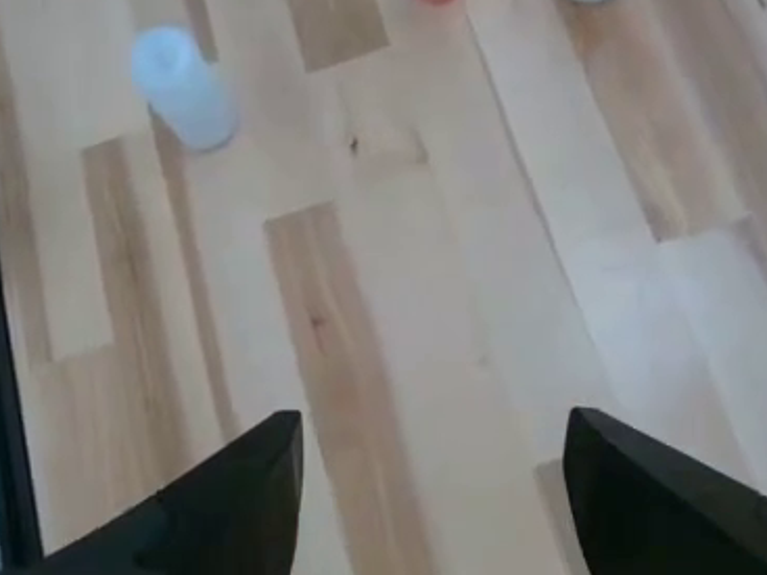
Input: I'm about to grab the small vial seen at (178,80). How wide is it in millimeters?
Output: 33 millimetres.
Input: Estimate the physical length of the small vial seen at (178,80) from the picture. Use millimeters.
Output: 63 millimetres.
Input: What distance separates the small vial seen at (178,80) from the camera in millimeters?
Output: 301 millimetres.
